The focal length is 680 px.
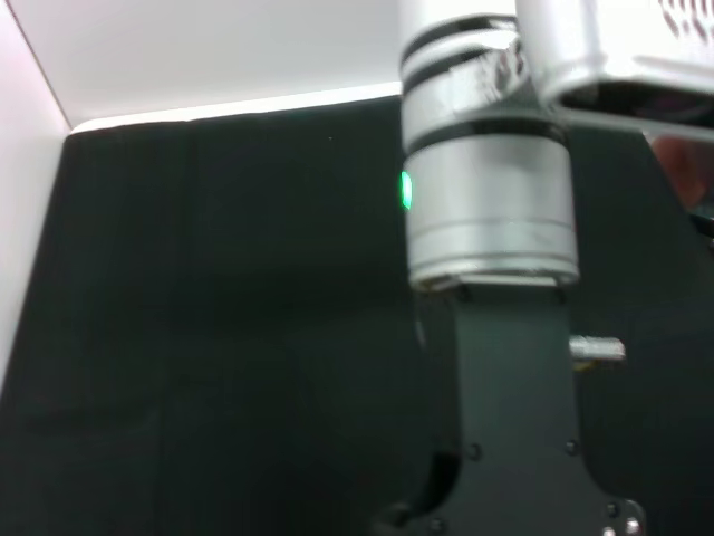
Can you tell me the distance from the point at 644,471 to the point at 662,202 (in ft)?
0.872

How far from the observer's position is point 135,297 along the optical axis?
24.00 inches

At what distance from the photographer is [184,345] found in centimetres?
57.3

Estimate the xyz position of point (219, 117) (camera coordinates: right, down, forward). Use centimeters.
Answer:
(-14.6, -17.2, 76.2)

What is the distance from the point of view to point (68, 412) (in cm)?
54.3

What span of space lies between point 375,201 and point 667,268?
265 millimetres

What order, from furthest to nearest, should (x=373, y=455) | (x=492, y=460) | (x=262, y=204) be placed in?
(x=262, y=204)
(x=373, y=455)
(x=492, y=460)

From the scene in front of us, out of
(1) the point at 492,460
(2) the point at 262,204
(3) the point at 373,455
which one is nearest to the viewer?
(1) the point at 492,460

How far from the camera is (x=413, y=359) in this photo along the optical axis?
545 millimetres

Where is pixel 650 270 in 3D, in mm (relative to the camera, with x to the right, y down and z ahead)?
(254, -1, 578)

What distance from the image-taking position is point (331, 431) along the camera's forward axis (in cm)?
51.3

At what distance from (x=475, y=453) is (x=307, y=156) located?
48.9 cm

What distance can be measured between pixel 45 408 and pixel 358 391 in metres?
0.250

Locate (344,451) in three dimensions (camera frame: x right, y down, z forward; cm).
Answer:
(-0.4, 13.3, 50.2)

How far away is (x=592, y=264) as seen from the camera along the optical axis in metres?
0.588

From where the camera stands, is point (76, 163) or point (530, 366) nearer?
point (530, 366)

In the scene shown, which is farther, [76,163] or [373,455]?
[76,163]

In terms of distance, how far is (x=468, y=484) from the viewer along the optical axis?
267 millimetres

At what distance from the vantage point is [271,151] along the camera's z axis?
71.9cm

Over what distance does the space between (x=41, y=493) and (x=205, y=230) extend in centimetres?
26.7

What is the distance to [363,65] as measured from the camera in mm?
770

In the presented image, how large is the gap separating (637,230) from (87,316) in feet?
1.611

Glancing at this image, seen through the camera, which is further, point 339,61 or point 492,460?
point 339,61
